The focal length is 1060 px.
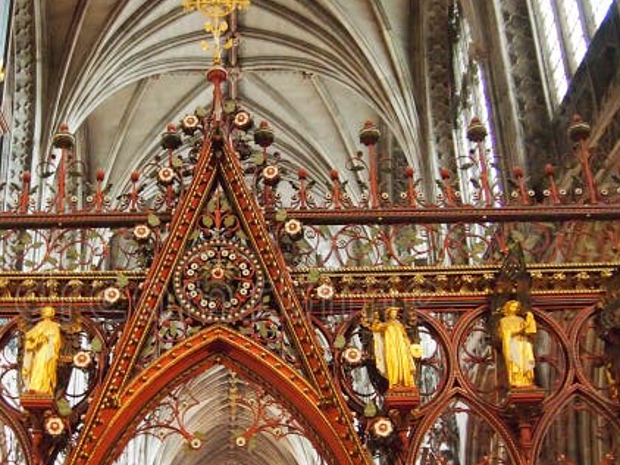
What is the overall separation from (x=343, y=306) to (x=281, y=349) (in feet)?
1.85

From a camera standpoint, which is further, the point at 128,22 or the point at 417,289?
the point at 128,22

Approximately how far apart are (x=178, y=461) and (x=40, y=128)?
22188mm

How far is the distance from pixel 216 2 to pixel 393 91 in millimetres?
14859

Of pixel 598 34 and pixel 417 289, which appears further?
pixel 598 34

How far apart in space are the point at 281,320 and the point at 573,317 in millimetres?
2037

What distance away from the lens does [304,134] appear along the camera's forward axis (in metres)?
28.5

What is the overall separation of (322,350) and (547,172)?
6.86 ft

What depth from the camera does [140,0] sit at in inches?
950

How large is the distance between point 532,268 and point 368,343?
4.19 feet

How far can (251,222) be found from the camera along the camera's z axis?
757cm

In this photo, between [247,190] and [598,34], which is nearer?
[247,190]

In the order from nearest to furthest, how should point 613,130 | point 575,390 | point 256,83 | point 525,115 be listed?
point 575,390 < point 613,130 < point 525,115 < point 256,83

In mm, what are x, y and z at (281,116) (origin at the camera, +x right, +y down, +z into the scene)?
(-781, -3083, 28509)

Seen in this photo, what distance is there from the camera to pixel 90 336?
24.0 ft

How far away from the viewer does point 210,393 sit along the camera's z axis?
106 feet

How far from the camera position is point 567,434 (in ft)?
42.3

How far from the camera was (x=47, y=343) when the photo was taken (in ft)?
22.8

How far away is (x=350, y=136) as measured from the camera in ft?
91.2

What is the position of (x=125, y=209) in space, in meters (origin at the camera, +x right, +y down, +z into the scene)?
(-1.41, -0.17, 8.00)

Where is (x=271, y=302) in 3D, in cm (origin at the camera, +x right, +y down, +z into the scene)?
(-28, 49, 743)

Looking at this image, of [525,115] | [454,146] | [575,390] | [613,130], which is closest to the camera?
[575,390]

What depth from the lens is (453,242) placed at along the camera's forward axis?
7795 millimetres
